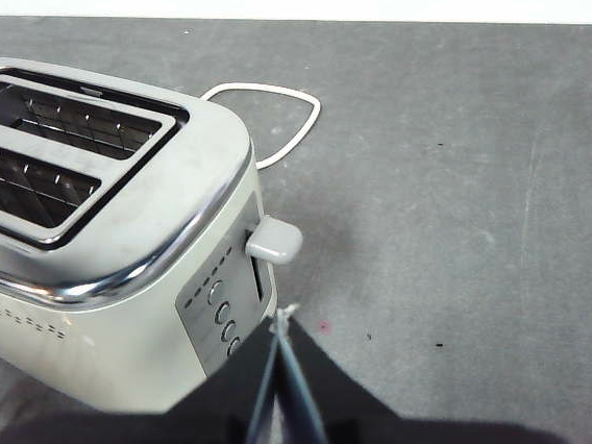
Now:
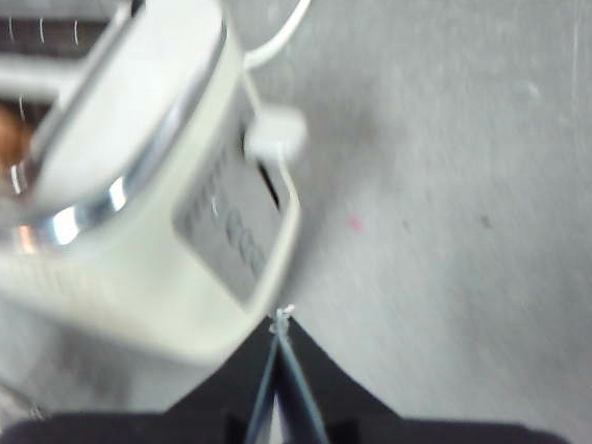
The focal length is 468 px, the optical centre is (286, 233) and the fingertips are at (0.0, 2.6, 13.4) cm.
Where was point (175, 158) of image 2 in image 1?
[191, 252]
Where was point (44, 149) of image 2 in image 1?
[76, 226]
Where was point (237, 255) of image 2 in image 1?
[219, 341]
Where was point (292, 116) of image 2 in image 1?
[290, 229]
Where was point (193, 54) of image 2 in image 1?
[222, 168]
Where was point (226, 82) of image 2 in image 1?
[244, 194]
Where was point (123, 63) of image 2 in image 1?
[162, 166]
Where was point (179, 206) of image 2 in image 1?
[184, 293]
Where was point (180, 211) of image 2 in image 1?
[184, 297]
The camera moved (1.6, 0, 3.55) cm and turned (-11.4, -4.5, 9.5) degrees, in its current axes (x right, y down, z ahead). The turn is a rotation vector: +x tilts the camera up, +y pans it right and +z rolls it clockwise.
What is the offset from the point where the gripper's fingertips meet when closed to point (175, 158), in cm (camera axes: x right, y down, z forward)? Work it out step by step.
Match in image 1: (191, 252)
Lens distortion: small
Without the rotation = (191, 252) rotated by (11.4, 4.5, -9.5) degrees = (225, 171)
Disparity in x = 225 - 175 = 50 px
Pixels from centre = 225 - 286 = -61 px
Depth = (focal length * move right - pixels from centre * move ahead) / disparity = (468 * 1.6 - (-61) * 3.55) / 50 = (748.8 - (-216.55)) / 50 = 965.35 / 50 = 19.3 cm
Right of the camera = (x - centre x) * depth / focal length = (175 - 286) * 19.3 / 468 = -4.6 cm
Down from the camera = (y - centre y) * depth / focal length = (158 - 233) * 19.3 / 468 = -3.1 cm
Offset = (right, down, depth) - fingertips = (-4.6, -3.1, 19.3) - (0.0, 2.6, 13.4) = (-4.6, -5.7, 5.9) cm
Between the fingers? no
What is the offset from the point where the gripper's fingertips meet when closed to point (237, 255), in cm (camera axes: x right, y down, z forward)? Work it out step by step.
Match in image 1: (219, 341)
Lens distortion: small
Without the rotation = (219, 341) rotated by (11.4, 4.5, -9.5) degrees = (268, 252)
Disparity in x = 268 - 237 = 31 px
Pixels from centre = 268 - 286 = -18 px
Depth = (focal length * move right - pixels from centre * move ahead) / disparity = (468 * 1.6 - (-18) * 3.55) / 31 = (748.8 - (-63.9)) / 31 = 812.7 / 31 = 26.2 cm
Right of the camera = (x - centre x) * depth / focal length = (237 - 286) * 26.2 / 468 = -2.7 cm
Down from the camera = (y - centre y) * depth / focal length = (255 - 233) * 26.2 / 468 = 1.2 cm
Offset = (right, down, depth) - fingertips = (-2.7, 1.2, 26.2) - (0.0, 2.6, 13.4) = (-2.7, -1.4, 12.8) cm
Between the fingers? no
